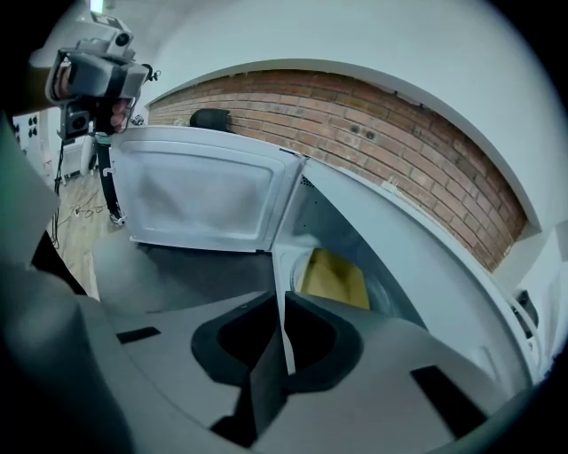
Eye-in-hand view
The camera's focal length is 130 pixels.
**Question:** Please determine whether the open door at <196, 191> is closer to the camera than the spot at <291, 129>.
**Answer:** yes

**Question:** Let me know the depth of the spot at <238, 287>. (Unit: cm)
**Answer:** Looks like 25.0cm.

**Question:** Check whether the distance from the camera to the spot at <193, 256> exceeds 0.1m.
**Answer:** yes

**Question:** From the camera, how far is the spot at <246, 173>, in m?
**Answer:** The depth is 0.220m.

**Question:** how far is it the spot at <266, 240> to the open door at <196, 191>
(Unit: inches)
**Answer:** Best guess: 7.4in.

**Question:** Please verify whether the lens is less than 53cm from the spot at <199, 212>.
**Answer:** yes

